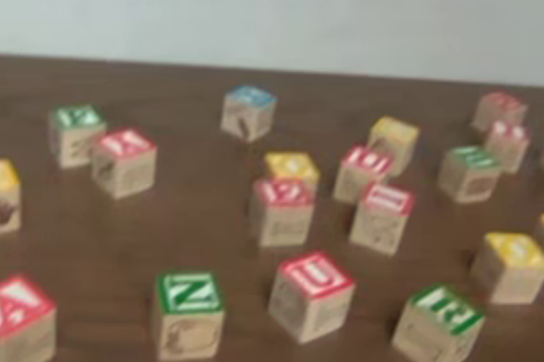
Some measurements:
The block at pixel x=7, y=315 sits 11.3 in from the camera.
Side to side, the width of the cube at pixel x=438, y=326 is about 1.5 in.
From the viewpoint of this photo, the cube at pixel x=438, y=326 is 12.8 in away.
